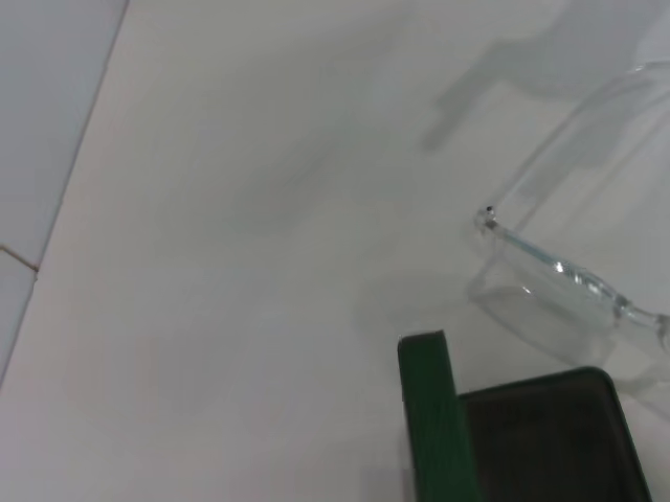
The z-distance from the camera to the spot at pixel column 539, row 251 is 0.31 metres.
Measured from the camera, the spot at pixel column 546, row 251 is 0.30 metres away.
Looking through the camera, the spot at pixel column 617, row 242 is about 0.29 metres away.
